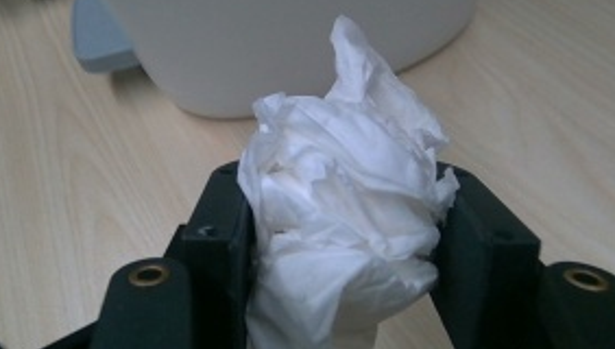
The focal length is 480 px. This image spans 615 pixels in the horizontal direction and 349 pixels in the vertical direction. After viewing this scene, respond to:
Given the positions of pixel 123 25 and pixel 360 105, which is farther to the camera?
pixel 123 25

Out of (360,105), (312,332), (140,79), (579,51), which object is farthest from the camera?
(140,79)

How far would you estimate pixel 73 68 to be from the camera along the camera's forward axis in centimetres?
27.0

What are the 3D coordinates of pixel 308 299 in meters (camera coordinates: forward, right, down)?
(0.068, 0.000, 0.018)

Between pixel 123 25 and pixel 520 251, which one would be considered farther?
pixel 123 25

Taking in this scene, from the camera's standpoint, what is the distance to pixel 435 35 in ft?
0.728

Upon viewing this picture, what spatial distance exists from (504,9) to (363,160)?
0.688ft

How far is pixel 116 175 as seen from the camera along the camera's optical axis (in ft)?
0.729

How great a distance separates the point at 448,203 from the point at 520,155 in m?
0.131

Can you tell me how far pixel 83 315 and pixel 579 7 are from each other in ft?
0.894

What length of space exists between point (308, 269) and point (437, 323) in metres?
0.114

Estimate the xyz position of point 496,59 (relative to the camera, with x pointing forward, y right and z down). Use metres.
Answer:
(0.230, 0.091, -0.055)

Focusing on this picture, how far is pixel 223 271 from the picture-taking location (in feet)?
0.231

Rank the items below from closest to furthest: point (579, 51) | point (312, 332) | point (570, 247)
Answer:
point (312, 332)
point (570, 247)
point (579, 51)

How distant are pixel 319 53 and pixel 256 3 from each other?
0.038m

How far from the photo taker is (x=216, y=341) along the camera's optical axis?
0.073 metres

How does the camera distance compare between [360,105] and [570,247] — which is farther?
[570,247]

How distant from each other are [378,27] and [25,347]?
0.192 m

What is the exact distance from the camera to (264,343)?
73 mm

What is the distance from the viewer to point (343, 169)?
3.08 inches

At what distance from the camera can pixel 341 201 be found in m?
0.075

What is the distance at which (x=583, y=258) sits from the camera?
0.566 feet

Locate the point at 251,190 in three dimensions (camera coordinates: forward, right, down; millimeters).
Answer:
(83, -10, 3)
